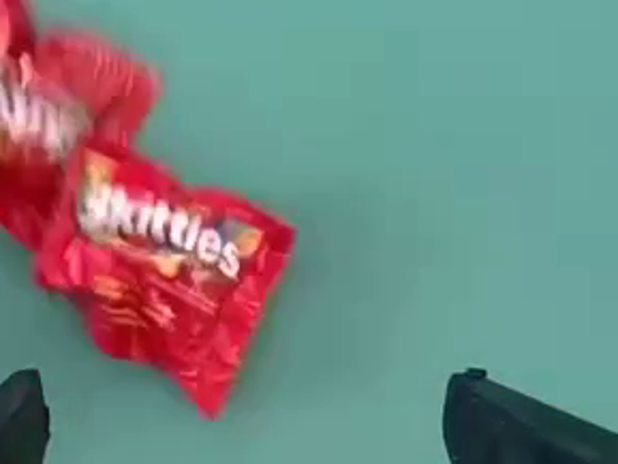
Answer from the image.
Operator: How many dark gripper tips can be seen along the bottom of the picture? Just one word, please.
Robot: Two
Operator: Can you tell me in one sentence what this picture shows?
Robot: Shiny red candy packets, one clearly labelled Skittles, lie on a plain green surface, with dark gripper tips showing at the lower edges.
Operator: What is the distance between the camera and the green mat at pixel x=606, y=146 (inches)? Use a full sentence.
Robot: From the lens, the green mat at pixel x=606, y=146 is about 10.7 inches away.
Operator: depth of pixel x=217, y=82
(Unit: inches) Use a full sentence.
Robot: From the viewpoint of this photo, pixel x=217, y=82 is 9.8 inches away.
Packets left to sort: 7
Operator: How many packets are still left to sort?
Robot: There are 7 packets left to sort.
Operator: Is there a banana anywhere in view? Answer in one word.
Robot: No
